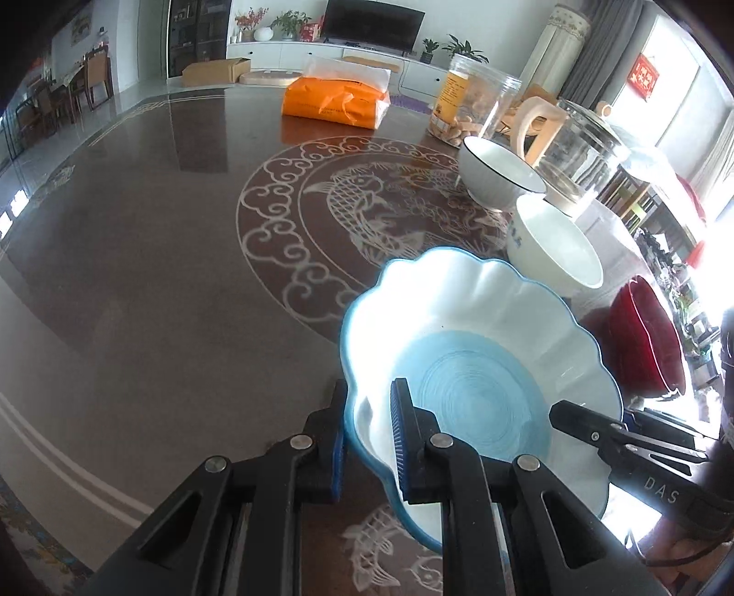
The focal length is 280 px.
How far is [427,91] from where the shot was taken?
6.300 ft

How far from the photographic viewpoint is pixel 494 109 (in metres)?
0.316

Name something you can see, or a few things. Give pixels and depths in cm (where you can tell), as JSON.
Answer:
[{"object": "orange tissue pack", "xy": [335, 101], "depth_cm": 30.3}, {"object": "plain white bowl", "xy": [555, 248], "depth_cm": 24.4}, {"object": "cream handle", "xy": [523, 121], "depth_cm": 30.1}, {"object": "dark-rimmed white bowl", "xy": [496, 170]}, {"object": "clear snack jar", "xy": [473, 101]}, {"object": "table", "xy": [161, 257], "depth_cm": 16.9}]

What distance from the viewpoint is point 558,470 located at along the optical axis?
4.97 inches

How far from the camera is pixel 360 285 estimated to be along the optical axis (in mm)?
196

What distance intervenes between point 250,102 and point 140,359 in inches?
17.26

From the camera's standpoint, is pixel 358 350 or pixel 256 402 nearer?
pixel 358 350

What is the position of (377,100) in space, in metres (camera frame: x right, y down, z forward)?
(0.009, -0.293, 0.303)

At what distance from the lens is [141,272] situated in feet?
0.521

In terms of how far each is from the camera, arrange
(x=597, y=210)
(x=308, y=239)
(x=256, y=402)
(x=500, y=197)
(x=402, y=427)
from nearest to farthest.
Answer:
1. (x=402, y=427)
2. (x=256, y=402)
3. (x=308, y=239)
4. (x=500, y=197)
5. (x=597, y=210)

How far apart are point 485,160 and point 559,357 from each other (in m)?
0.254

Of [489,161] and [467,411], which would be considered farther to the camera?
[489,161]

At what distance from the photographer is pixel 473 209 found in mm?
285

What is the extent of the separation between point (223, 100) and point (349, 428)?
0.542m

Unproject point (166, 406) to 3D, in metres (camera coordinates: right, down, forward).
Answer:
(-0.117, 0.052, 0.124)

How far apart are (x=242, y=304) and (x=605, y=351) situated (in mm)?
352

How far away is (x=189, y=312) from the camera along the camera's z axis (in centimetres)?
15.6

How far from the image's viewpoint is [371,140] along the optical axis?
0.318m
